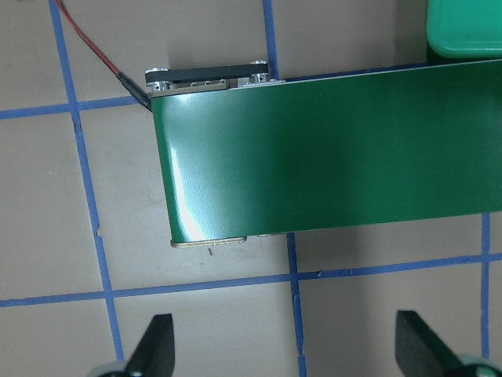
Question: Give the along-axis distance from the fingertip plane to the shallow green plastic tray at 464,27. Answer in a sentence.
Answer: Looking down the gripper's axis, the fingertips are behind the shallow green plastic tray at 464,27 by 27.0 cm.

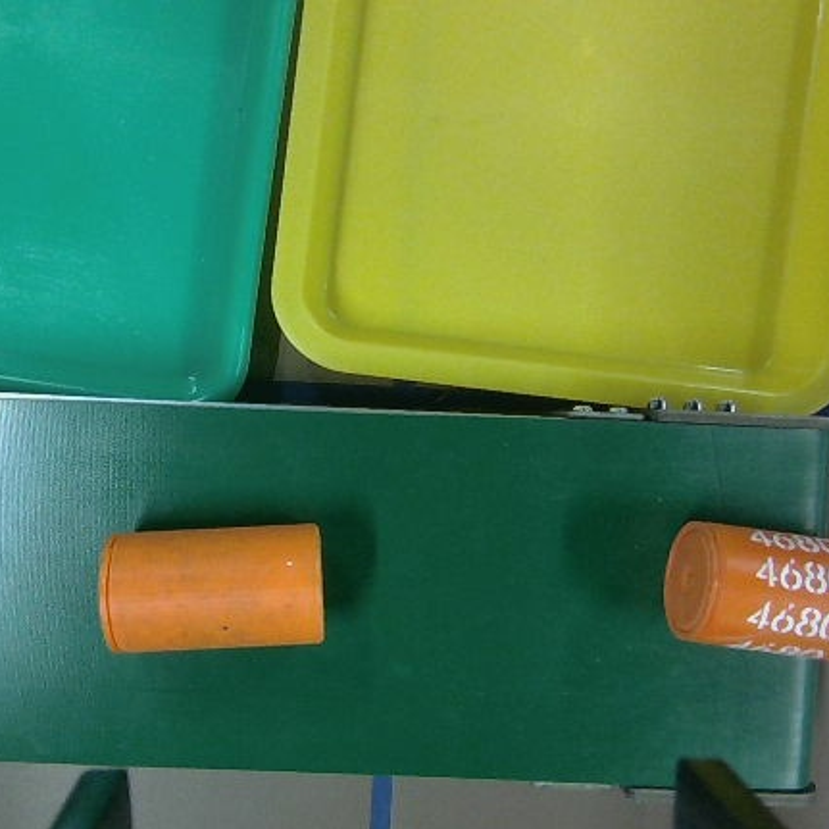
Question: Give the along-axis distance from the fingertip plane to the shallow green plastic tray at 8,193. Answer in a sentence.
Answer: Looking down the gripper's axis, the fingertips are behind the shallow green plastic tray at 8,193 by 27.5 cm.

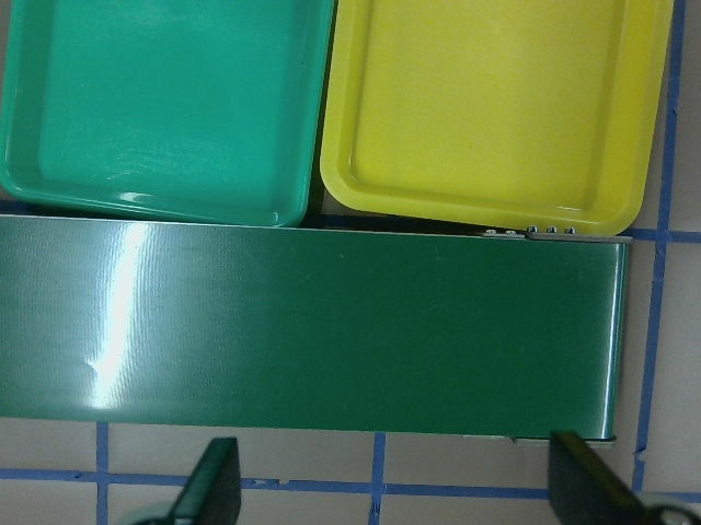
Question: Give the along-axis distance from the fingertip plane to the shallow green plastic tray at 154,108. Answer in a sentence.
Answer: Looking down the gripper's axis, the fingertips are behind the shallow green plastic tray at 154,108 by 28.4 cm.

